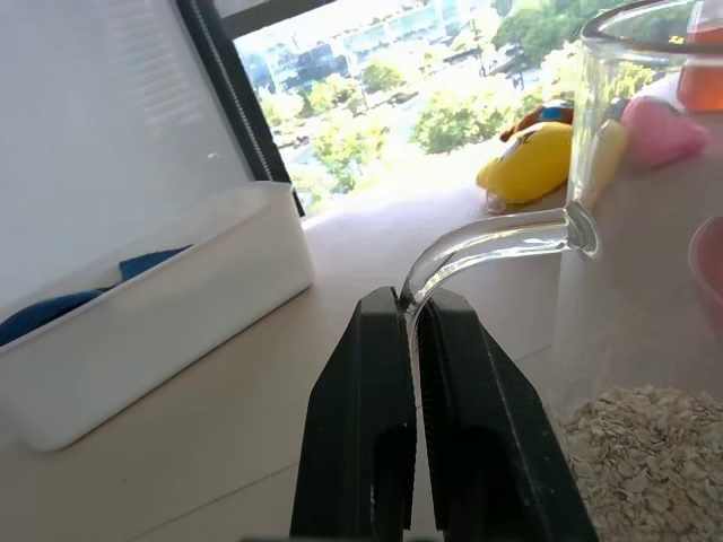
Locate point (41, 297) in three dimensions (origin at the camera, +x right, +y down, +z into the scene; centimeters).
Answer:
(-33.8, 2.8, 46.3)

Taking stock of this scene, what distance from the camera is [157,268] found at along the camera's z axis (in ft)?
1.114

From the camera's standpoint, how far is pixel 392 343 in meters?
0.073

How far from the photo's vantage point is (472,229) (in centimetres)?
9.3

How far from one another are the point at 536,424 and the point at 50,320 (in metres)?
0.380

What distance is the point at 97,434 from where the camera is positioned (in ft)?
1.089

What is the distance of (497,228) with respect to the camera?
92 millimetres

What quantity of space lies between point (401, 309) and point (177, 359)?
336 millimetres

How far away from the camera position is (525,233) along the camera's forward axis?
0.297 feet

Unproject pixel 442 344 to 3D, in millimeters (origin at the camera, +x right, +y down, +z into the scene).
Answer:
(13, 12, 73)

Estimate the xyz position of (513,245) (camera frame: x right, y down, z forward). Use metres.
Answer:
(0.031, -0.005, 0.091)

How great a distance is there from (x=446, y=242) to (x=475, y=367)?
3.2 cm

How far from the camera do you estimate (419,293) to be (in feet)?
0.290

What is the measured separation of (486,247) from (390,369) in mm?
37

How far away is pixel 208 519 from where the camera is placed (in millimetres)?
230

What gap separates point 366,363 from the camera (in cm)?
6.9
